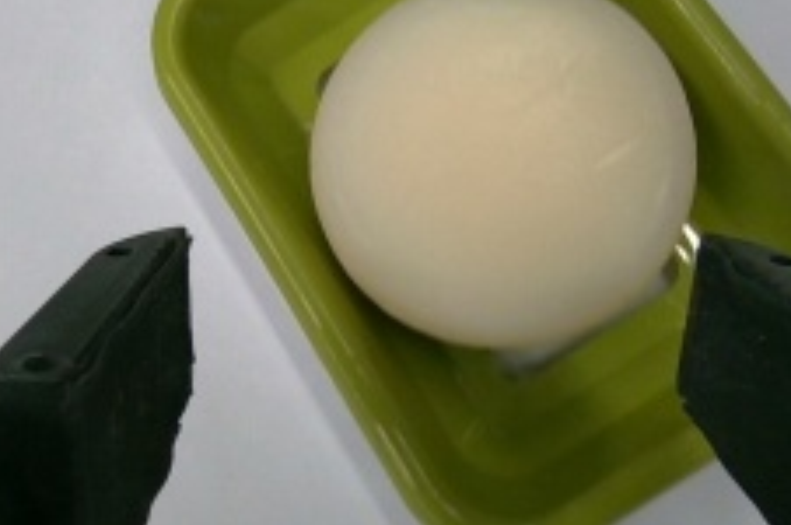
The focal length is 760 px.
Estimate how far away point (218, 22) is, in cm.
15.6
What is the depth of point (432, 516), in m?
0.130
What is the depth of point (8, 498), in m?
0.066
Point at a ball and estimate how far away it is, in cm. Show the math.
Position in the image: (502, 159)
Edges: (320, 99), (685, 221)
Size in pixels = sqrt((685 - 320)^2 + (221 - 99)^2) = 385 px
Real size: about 6.5 cm
Depth = focal length * real size / size in pixels = 760 * 6.5 / 385 = 12.8 cm
